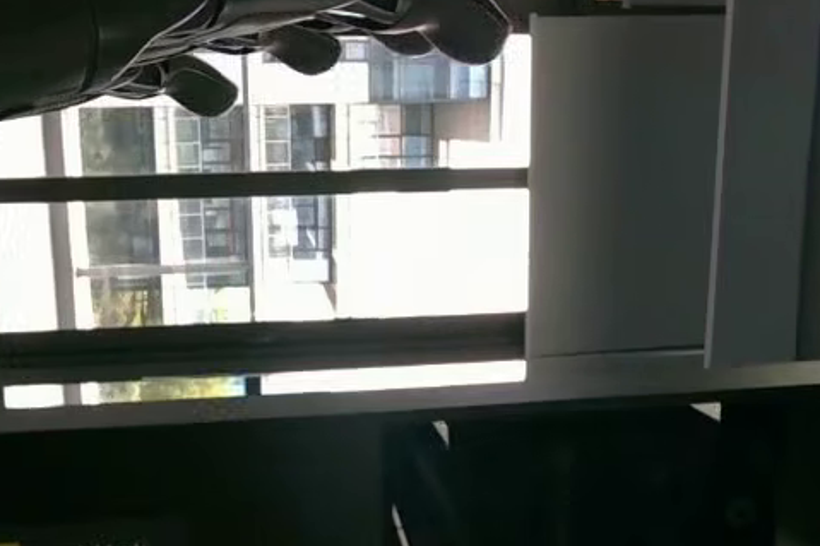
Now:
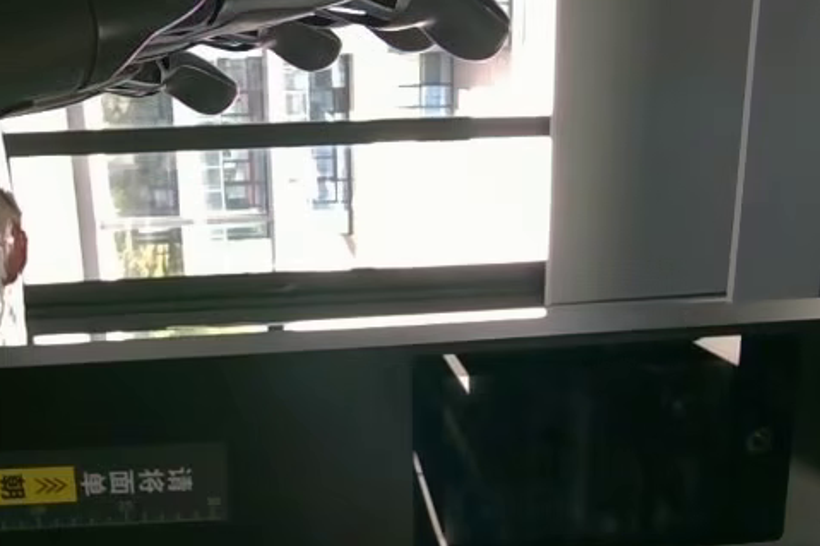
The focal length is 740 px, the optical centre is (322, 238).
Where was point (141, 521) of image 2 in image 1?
out of view
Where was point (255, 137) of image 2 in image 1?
[237, 186]
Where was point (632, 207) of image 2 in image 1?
[610, 260]
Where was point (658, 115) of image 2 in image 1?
[634, 169]
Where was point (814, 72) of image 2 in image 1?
[784, 129]
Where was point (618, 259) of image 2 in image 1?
[597, 311]
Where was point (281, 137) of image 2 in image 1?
[262, 186]
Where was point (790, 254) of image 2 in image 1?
[766, 307]
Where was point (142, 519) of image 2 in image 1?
out of view
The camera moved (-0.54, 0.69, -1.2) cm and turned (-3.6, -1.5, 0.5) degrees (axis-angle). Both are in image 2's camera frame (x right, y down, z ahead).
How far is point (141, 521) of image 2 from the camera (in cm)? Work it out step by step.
Match in image 1: out of view, so can't triangulate
Estimated depth ≈ 37.0 cm
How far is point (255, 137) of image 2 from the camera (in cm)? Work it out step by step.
Match in image 1: (237, 186)
Lens distortion: small
Corrected for the turn = (237, 186) rotated by (3.6, 1.5, -0.5) degrees = (255, 140)
Disparity in y = 140 - 137 = 3 px, too small to triangulate
Estimated depth ≈ 166.5 cm
